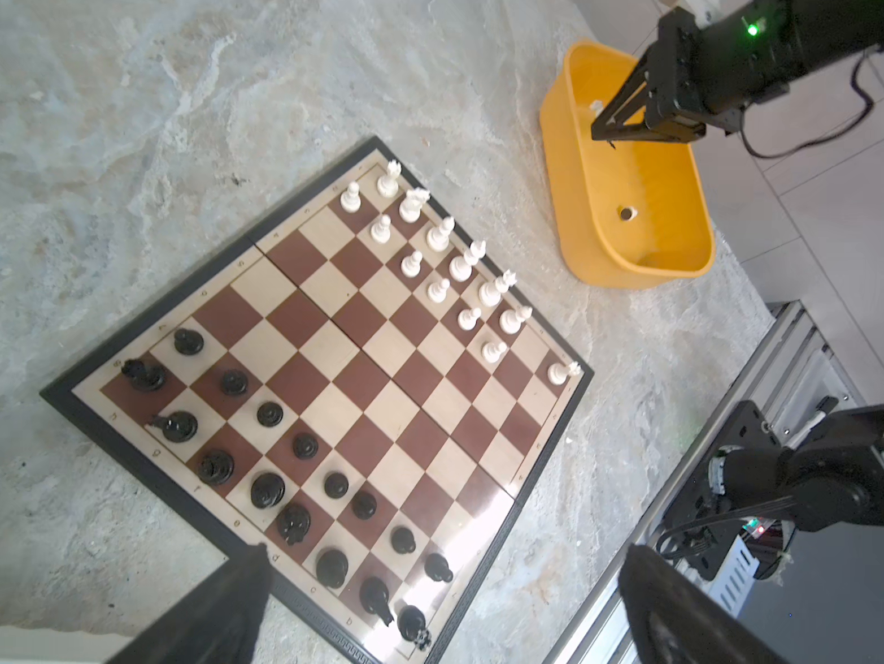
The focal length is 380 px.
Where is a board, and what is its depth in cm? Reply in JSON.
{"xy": [370, 391], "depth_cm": 28.5}
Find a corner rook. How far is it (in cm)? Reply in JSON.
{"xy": [562, 371], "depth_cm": 34.3}
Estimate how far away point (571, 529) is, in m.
0.34
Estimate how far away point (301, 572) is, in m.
0.24
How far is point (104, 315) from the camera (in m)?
0.25
